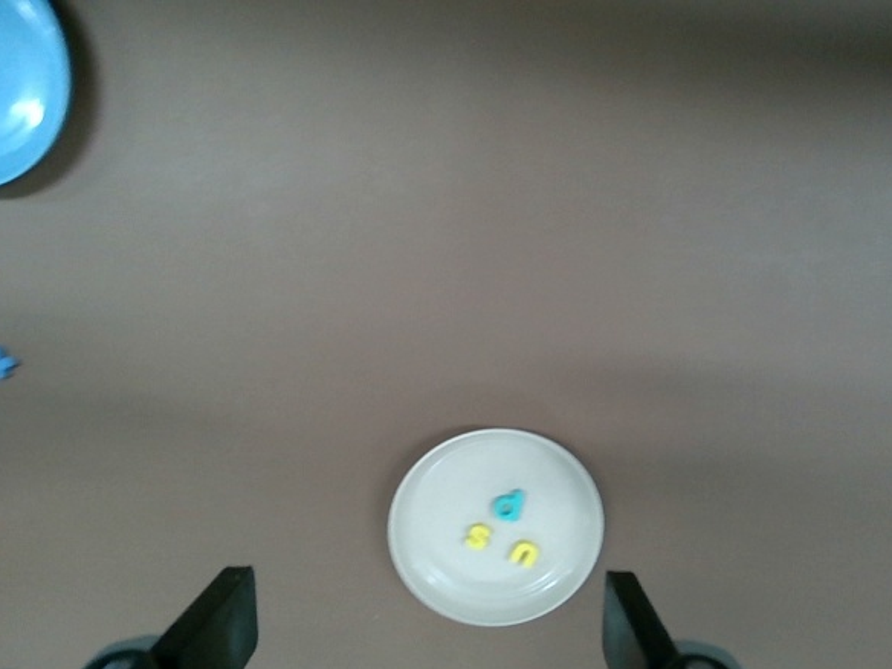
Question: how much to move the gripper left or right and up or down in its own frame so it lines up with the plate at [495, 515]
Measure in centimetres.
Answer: You'd move 3.5 cm to the right and 12.6 cm down.

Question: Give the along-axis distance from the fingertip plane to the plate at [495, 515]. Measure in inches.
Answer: 15.3 in more.

